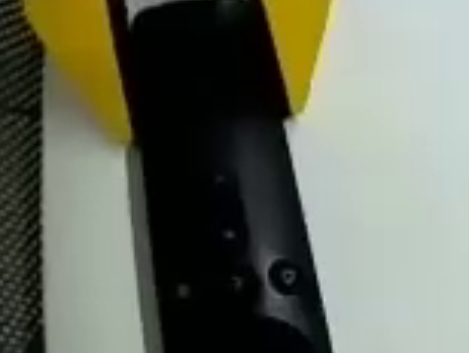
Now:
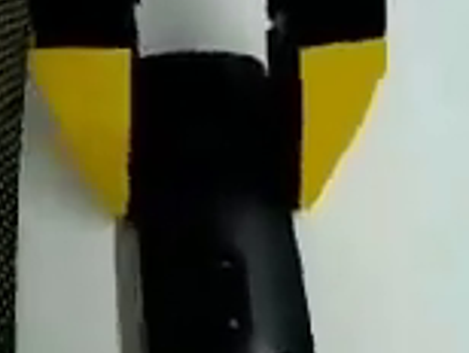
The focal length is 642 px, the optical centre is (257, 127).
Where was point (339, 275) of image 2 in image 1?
[338, 174]
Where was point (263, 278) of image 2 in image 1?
[257, 190]
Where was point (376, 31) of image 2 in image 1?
out of view
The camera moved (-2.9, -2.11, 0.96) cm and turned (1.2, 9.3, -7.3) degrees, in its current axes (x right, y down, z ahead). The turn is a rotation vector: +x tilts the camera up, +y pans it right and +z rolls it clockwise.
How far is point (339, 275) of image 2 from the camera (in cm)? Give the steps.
In image 1: (338, 174)
Lens distortion: small
Corrected for the turn = (338, 174) rotated by (-1.2, -9.3, 7.3) degrees = (226, 190)
Disparity in x = 226 - 339 = -113 px
Pixels from centre = 226 - 257 = -31 px
Depth = (focal length · move right - pixels from centre · move ahead) / disparity = (642 · (-2.9) - (-31) · 0.96) / (-113) = (-1861.8 - (-29.76)) / (-113) = -1832.04 / (-113) = 16.2 cm
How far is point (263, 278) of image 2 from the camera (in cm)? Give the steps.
In image 1: (257, 190)
Lens distortion: small
Corrected for the turn = (257, 190) rotated by (-1.2, -9.3, 7.3) degrees = (143, 197)
Disparity in x = 143 - 263 = -120 px
Pixels from centre = 143 - 257 = -114 px
Depth = (focal length · move right - pixels from centre · move ahead) / disparity = (642 · (-2.9) - (-114) · 0.96) / (-120) = (-1861.8 - (-109.44)) / (-120) = -1752.36 / (-120) = 14.6 cm
